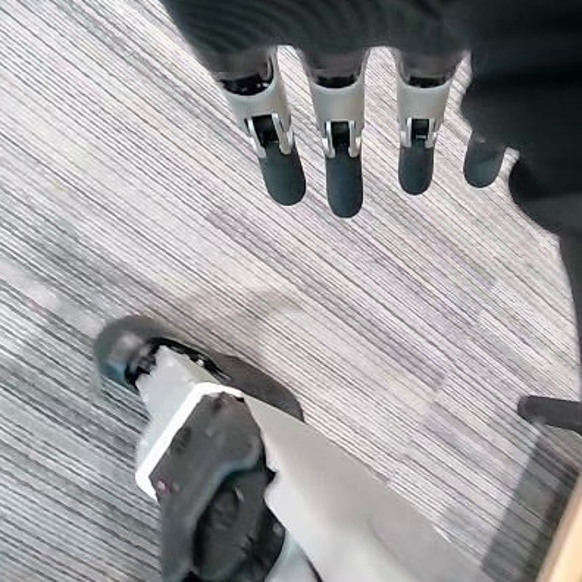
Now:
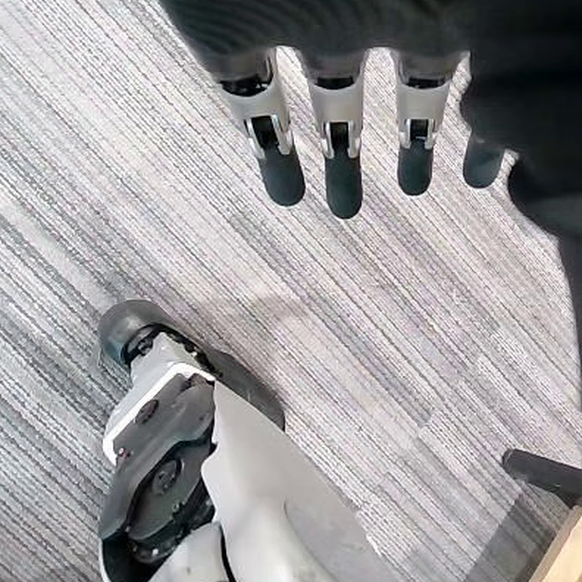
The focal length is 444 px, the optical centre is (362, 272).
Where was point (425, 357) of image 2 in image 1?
[430, 324]
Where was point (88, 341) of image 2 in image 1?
[84, 368]
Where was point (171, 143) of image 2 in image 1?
[128, 144]
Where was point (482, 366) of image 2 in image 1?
[486, 322]
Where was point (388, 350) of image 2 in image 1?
[393, 323]
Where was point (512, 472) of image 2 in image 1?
[528, 417]
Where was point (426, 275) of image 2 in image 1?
[418, 241]
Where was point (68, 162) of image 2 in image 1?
[20, 182]
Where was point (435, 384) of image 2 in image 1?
[444, 347]
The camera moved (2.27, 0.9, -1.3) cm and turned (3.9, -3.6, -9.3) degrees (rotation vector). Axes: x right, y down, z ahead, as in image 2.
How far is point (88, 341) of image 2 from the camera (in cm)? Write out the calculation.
In image 1: (84, 368)
Lens distortion: small
With the camera's turn undone = (84, 368) rotated by (-3.9, 3.6, 9.3) degrees = (104, 353)
Disparity in x = 104 - 88 = 16 px
Pixels from centre = 104 - 362 = -258 px
Depth = (focal length * move right - pixels from centre * move ahead) / disparity = (444 * 2.27 - (-258) * (-1.3)) / 16 = (1007.88 - 335.4) / 16 = 672.48 / 16 = 42.0 cm
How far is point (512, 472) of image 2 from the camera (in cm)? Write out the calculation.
In image 1: (528, 417)
Lens distortion: small
With the camera's turn undone = (528, 417) rotated by (-3.9, 3.6, 9.3) degrees = (536, 484)
Disparity in x = 536 - 512 = 24 px
Pixels from centre = 536 - 362 = 174 px
Depth = (focal length * move right - pixels from centre * move ahead) / disparity = (444 * 2.27 - 174 * (-1.3)) / 24 = (1007.88 - (-226.2)) / 24 = 1234.08 / 24 = 51.4 cm
